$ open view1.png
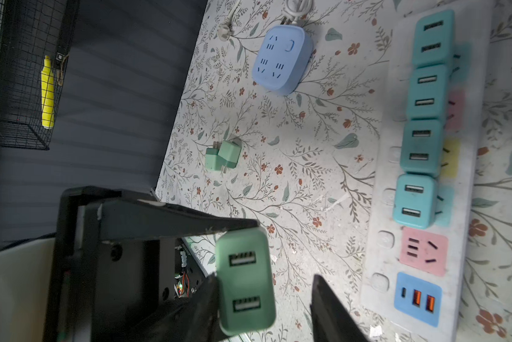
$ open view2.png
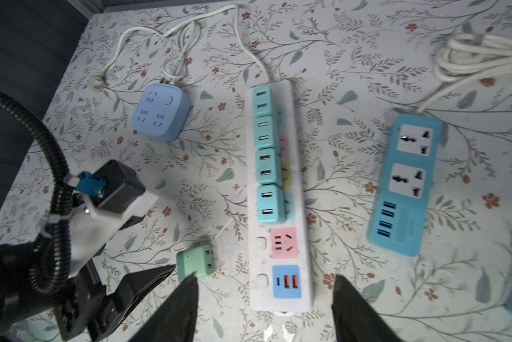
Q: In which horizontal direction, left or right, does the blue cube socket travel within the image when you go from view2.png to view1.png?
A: right
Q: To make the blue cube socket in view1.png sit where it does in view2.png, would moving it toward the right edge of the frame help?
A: no
